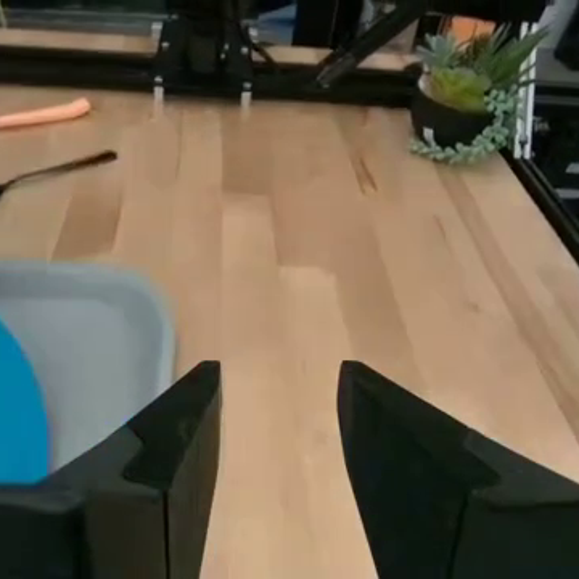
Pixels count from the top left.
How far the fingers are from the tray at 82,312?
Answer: 311 mm
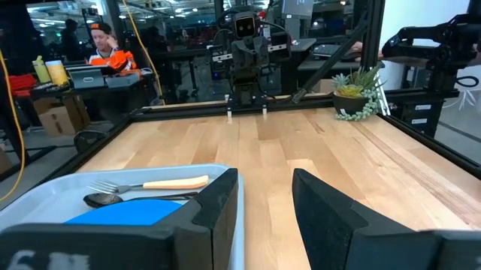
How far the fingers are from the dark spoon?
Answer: 366 mm
